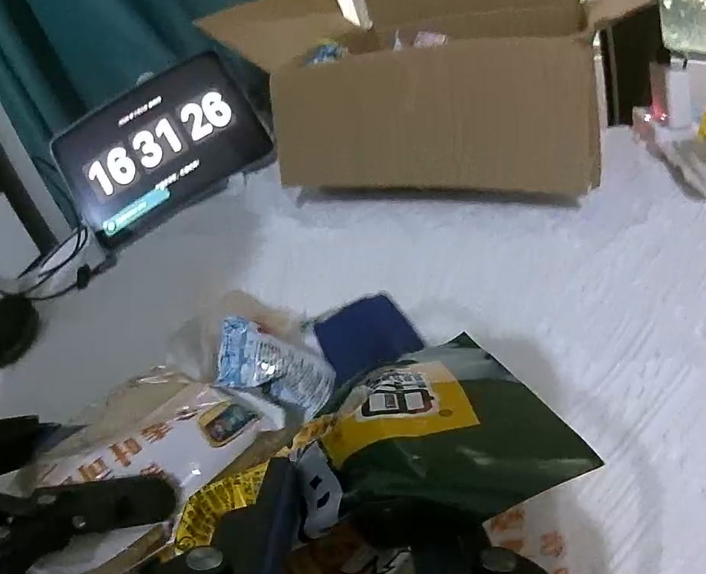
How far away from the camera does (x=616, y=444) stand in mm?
177

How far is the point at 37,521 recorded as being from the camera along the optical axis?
111mm

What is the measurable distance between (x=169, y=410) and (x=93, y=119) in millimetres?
482

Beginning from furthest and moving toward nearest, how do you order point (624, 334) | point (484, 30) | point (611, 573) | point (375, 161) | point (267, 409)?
point (484, 30) → point (375, 161) → point (624, 334) → point (267, 409) → point (611, 573)

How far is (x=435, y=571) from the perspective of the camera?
0.237 feet

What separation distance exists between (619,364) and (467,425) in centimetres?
16.7

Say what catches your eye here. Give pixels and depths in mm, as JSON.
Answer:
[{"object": "open cardboard box", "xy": [440, 113], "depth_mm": 331}, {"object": "blue-white packet", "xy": [271, 366], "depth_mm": 213}, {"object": "tablet clock", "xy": [163, 151], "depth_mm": 522}, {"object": "dark blue box", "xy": [367, 324], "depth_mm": 263}]

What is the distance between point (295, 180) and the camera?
415mm

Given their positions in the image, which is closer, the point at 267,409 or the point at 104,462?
the point at 104,462

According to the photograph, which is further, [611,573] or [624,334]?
[624,334]

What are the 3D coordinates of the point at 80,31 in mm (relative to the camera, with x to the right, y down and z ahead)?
(-358, -356, 489)

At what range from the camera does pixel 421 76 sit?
32.6 cm

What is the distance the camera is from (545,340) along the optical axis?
0.780 feet

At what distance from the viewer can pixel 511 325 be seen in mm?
254

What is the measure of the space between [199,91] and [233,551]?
56.9cm

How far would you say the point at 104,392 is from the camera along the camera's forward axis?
310 millimetres

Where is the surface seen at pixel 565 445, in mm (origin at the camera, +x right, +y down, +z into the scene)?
(39, 28, 77)

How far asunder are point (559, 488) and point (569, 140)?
0.764 ft
